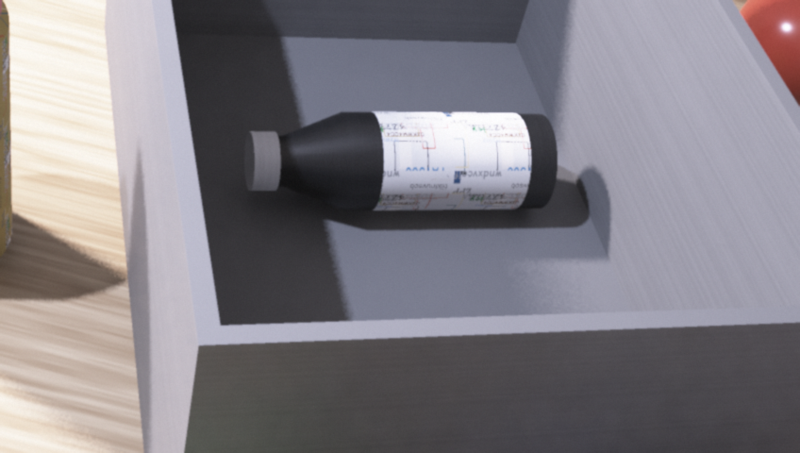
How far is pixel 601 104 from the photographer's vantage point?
713mm

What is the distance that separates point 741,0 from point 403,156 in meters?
0.658

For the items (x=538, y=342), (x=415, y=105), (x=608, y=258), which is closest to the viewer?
(x=538, y=342)

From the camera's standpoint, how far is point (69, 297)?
24.45 inches

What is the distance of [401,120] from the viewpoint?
2.218 feet

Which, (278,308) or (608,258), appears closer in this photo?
(278,308)

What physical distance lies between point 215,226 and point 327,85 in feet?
0.451

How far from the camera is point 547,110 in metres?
0.785

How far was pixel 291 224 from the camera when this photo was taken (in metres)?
0.680

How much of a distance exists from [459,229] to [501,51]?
168 mm

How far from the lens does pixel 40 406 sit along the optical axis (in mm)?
575

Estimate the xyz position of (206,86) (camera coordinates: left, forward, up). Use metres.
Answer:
(0.109, 0.745, 0.079)

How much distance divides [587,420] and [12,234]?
31.3cm

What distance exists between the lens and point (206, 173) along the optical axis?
2.279 feet

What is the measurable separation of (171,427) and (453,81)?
377mm

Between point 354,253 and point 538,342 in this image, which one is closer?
point 538,342

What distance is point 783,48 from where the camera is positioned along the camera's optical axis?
79.5 cm

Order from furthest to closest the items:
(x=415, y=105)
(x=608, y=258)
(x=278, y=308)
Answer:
(x=415, y=105), (x=608, y=258), (x=278, y=308)

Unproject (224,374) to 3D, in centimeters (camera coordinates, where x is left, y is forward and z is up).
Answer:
(5.4, 41.0, -4.6)

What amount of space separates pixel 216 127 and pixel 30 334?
0.172 m

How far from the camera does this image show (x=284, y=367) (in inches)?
16.28

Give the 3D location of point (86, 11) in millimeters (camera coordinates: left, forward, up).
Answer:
(184, 777, 126)

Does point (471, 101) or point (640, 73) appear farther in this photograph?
point (471, 101)
